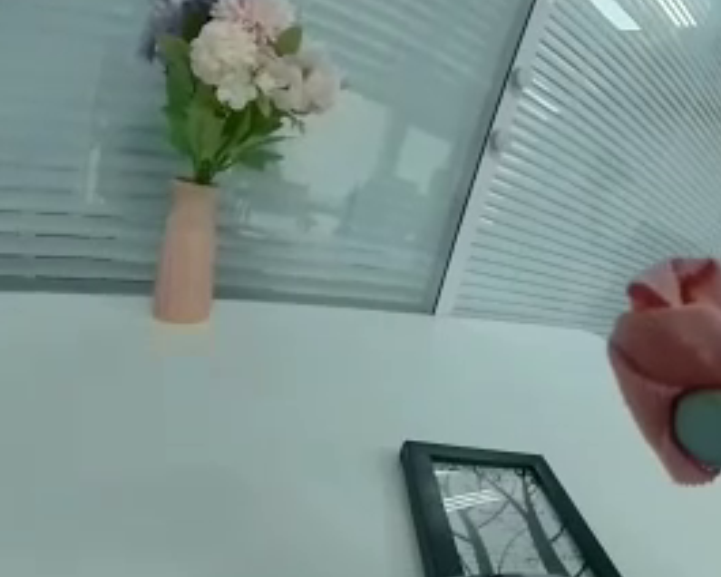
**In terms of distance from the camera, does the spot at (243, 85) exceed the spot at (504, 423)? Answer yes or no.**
No

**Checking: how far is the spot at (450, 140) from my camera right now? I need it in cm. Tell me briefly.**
52.3 cm.

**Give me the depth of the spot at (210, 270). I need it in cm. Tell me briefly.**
Looks like 40.0 cm.

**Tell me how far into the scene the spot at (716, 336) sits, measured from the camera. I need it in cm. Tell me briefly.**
The depth is 10.0 cm.

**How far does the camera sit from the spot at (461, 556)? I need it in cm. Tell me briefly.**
It's about 17.6 cm away.

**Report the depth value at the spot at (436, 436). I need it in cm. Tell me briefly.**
I'd say 29.3 cm.

